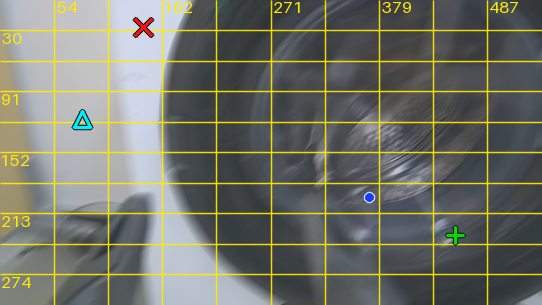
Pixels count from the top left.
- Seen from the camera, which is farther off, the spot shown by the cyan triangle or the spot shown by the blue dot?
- The spot shown by the cyan triangle
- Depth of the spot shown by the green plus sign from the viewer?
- 0.465 metres
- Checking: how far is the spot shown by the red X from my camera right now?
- 0.406 metres
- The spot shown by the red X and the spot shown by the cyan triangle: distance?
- 0.723 metres
